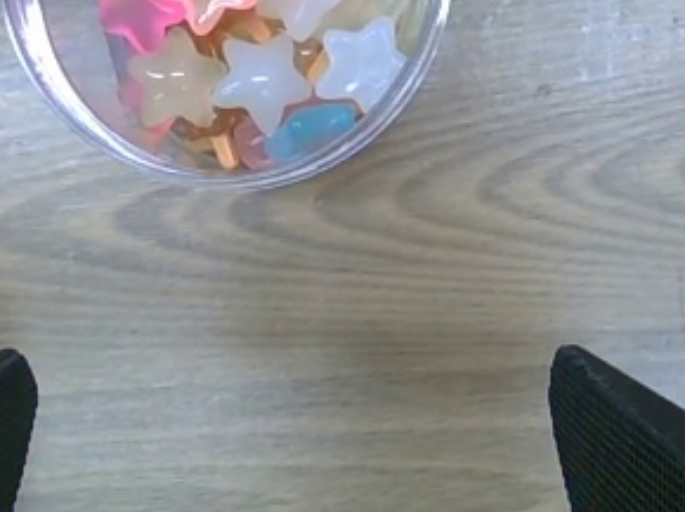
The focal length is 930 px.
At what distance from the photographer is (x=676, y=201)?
8.69 inches

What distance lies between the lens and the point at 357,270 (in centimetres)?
23.0

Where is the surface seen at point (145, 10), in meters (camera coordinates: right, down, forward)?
(-0.041, -0.051, 0.193)

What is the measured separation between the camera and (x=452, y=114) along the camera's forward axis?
0.734ft

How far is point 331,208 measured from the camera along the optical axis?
0.229m

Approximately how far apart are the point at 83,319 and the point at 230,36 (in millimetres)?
87

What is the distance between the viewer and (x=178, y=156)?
0.638ft

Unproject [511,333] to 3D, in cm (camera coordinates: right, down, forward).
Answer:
(4.1, 1.9, 22.8)

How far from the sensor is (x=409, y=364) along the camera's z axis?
0.758ft

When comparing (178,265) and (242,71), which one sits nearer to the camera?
(242,71)

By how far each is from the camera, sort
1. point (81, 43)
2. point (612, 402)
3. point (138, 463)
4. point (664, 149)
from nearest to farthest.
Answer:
point (612, 402), point (81, 43), point (664, 149), point (138, 463)

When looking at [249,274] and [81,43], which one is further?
[249,274]

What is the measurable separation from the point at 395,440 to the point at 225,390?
4.5cm

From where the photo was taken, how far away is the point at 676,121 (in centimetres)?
21.9

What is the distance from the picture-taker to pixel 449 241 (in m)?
0.227

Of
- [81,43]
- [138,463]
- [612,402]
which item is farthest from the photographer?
[138,463]

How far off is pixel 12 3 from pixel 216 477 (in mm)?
127

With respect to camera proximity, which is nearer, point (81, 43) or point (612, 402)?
point (612, 402)

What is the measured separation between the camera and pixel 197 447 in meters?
0.238

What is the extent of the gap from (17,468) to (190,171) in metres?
0.076

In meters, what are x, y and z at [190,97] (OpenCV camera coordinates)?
(-0.033, -0.034, 0.198)

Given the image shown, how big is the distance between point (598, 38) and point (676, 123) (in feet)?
0.089
